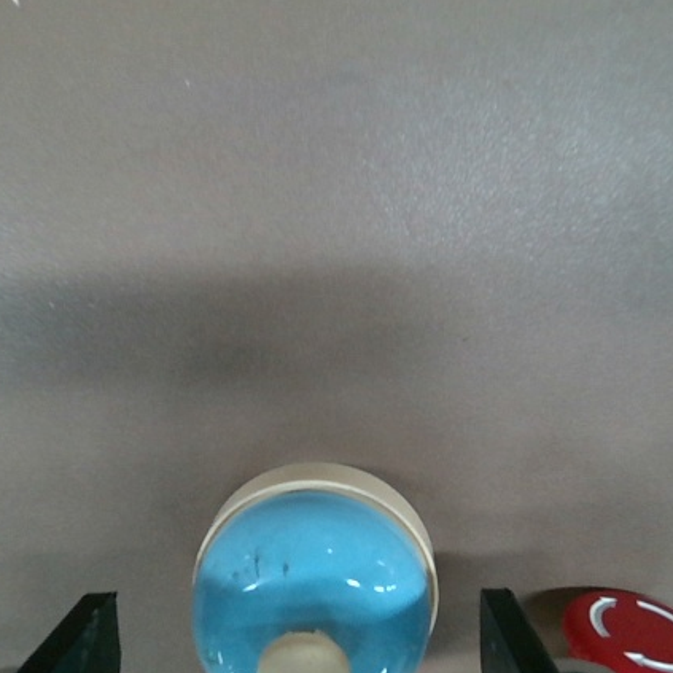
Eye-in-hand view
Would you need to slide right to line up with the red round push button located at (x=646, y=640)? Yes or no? yes
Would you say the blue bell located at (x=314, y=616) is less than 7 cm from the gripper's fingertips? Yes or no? yes
